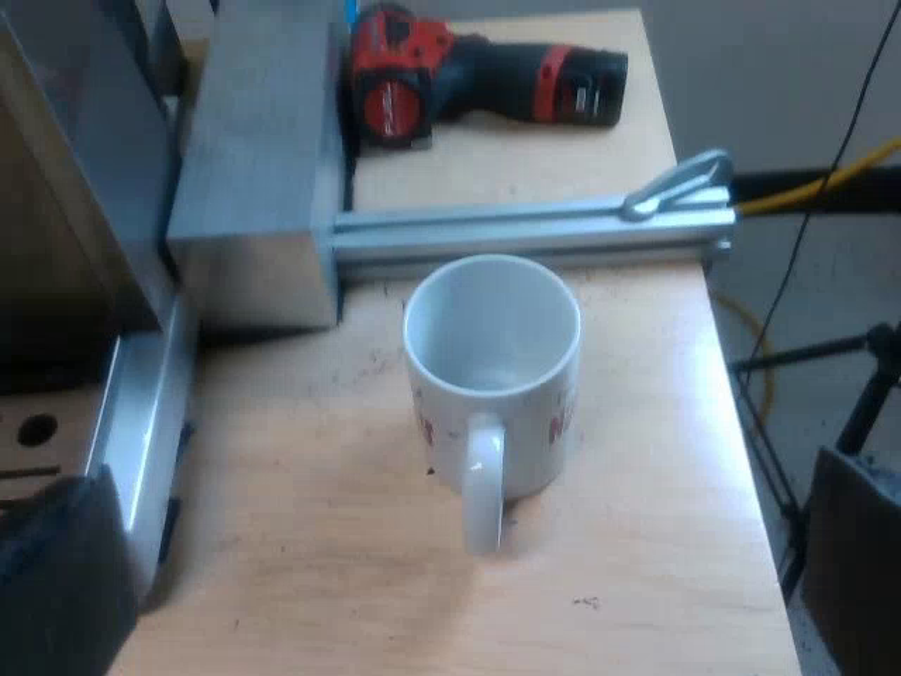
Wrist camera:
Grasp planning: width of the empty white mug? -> 7.5cm.
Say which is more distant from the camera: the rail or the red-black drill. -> The red-black drill.
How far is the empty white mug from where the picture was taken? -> 45.3cm.
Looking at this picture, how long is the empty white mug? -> 12.5cm.
